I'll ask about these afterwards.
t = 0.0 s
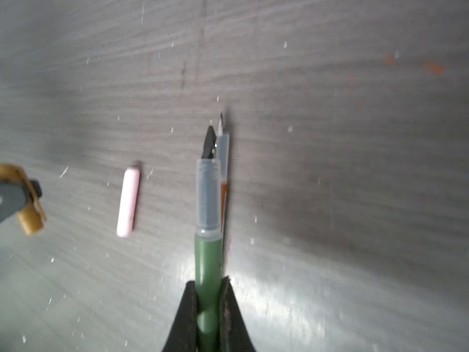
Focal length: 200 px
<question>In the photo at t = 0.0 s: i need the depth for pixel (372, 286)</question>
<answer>The depth is 11.4 cm.</answer>
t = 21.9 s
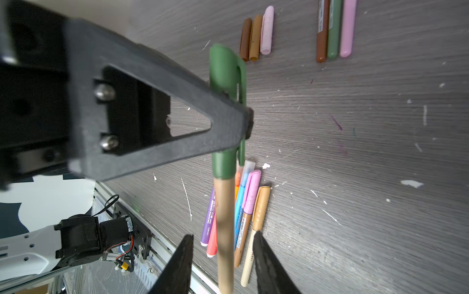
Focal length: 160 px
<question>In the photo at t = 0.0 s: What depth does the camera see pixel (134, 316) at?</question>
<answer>17.8 cm, roughly.</answer>
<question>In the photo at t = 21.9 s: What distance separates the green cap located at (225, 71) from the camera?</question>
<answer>About 7.1 cm from the camera.</answer>
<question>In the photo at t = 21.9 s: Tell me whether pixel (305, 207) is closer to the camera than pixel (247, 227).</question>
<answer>Yes.</answer>
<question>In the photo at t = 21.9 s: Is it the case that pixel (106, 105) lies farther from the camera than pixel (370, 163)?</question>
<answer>No.</answer>
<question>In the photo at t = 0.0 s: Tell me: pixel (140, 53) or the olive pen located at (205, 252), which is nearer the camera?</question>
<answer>The olive pen located at (205, 252), it seems.</answer>
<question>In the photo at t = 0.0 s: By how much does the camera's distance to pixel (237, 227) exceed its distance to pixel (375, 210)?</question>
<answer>Approximately 2.6 cm.</answer>
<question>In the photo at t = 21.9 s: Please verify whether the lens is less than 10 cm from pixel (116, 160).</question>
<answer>Yes.</answer>
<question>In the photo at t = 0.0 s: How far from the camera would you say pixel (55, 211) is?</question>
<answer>Close to 22.3 cm.</answer>
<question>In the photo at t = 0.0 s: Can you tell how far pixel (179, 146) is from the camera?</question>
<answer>15.2 cm.</answer>
